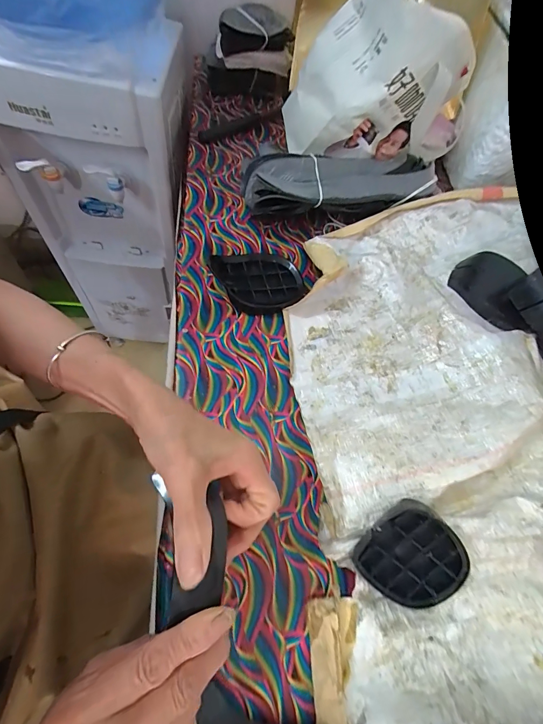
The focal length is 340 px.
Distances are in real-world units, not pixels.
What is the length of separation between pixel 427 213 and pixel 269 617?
0.558 metres

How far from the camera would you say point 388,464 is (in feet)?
1.102

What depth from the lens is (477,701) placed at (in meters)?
0.303

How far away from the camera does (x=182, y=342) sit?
40.8cm

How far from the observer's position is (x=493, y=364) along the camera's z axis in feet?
1.255

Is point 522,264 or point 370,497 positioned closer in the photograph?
point 370,497

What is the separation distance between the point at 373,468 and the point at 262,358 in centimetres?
17.9

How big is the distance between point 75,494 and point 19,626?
0.399ft

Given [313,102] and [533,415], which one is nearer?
[533,415]

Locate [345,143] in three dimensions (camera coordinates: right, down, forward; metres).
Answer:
(0.120, -0.354, 0.535)

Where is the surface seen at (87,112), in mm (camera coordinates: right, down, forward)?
(-258, -350, 466)

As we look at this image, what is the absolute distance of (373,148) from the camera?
0.540 metres

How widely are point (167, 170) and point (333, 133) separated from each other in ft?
0.972

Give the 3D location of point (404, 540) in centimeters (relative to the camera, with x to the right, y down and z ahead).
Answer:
(12.3, 16.4, 31.5)

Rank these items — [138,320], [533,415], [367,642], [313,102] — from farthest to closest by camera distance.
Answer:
1. [138,320]
2. [313,102]
3. [533,415]
4. [367,642]

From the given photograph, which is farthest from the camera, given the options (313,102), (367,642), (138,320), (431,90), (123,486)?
(138,320)

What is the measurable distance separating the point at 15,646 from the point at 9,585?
8.1cm

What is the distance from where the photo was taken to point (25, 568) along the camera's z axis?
1.088 feet

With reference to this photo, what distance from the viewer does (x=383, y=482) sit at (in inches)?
13.07

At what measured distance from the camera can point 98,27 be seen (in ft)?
1.346

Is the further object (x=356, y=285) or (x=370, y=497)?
(x=356, y=285)

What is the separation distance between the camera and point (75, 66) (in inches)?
16.98

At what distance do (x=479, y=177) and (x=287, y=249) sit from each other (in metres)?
0.425
